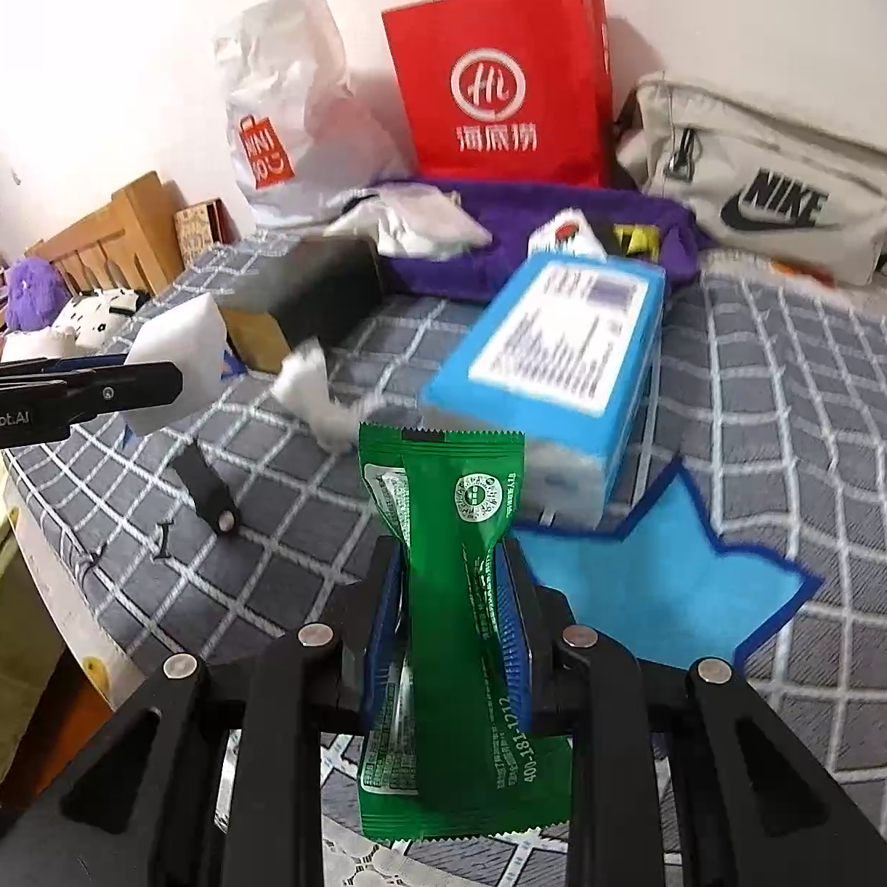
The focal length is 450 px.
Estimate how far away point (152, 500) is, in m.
0.255
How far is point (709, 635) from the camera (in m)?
0.151
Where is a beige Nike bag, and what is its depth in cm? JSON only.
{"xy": [771, 183], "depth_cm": 29.5}
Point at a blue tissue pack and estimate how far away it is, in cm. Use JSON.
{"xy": [553, 364], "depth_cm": 19.7}
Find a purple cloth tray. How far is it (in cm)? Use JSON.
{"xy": [509, 209], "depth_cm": 45.2}
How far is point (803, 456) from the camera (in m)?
0.190
